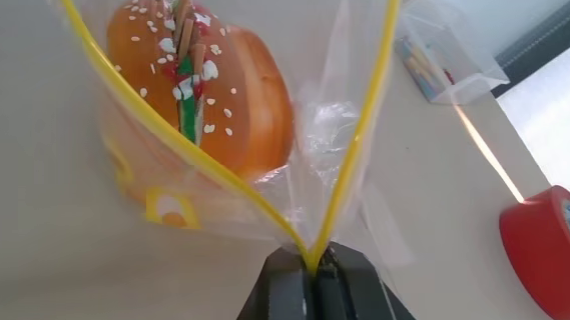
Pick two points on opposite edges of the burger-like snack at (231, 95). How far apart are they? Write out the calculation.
Physical size: about 7.7 cm
Edge pixels: (126, 3), (289, 147)
Size in pixels = sqrt((289 - 126)^2 + (147 - 3)^2) = 217 px
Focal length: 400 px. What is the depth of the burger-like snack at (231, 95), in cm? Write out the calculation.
Distance from the camera = focal length * physical size / size in pixels = 400 * 7.7 / 217 = 14.2 cm
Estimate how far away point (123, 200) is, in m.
0.156
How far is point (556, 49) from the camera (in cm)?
68.6
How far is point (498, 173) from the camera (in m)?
0.433
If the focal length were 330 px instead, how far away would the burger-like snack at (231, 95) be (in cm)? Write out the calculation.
Distance from the camera = focal length * physical size / size in pixels = 330 * 7.7 / 217 = 11.7 cm
